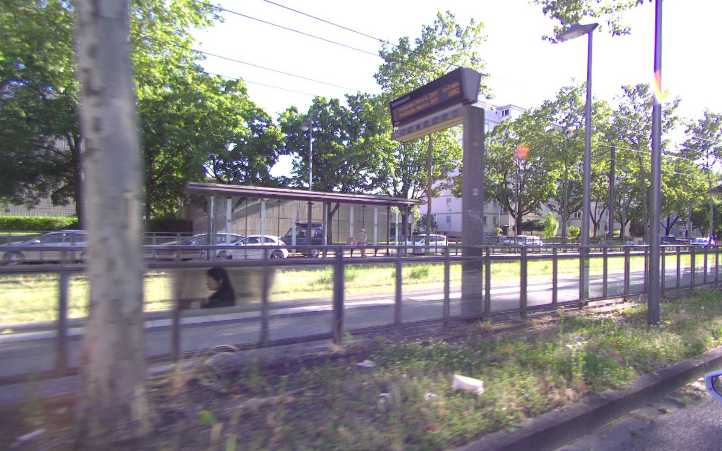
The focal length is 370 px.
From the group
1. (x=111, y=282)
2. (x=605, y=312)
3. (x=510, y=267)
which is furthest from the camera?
(x=510, y=267)

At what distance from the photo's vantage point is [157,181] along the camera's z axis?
1250 inches

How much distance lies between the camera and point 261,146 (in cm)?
2994

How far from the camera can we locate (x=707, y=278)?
8.79 m

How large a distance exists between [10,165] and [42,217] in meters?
15.1

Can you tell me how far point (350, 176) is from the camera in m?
29.8

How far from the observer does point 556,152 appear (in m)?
24.8

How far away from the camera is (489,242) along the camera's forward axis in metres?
4.72

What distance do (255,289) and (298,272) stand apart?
316cm

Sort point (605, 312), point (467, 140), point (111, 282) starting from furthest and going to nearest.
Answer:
point (111, 282)
point (605, 312)
point (467, 140)

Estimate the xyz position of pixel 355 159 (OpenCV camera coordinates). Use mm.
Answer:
(-601, -4690, 26402)

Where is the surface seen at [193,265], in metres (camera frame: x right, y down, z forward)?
(-1.36, 0.29, 2.96)

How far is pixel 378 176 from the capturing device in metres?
30.5

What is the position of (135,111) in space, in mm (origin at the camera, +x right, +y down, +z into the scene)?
(-1264, -622, 2053)

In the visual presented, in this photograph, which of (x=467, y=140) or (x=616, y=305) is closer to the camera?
(x=467, y=140)

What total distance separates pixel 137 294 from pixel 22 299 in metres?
1.69

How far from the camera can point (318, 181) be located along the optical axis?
107 ft

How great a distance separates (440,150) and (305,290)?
96.1 ft

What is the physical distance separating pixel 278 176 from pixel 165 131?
10154 mm

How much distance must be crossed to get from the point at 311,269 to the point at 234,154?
60.9ft

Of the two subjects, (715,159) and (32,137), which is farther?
(715,159)

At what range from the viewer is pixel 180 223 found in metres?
34.4

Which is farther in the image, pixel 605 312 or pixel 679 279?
pixel 679 279
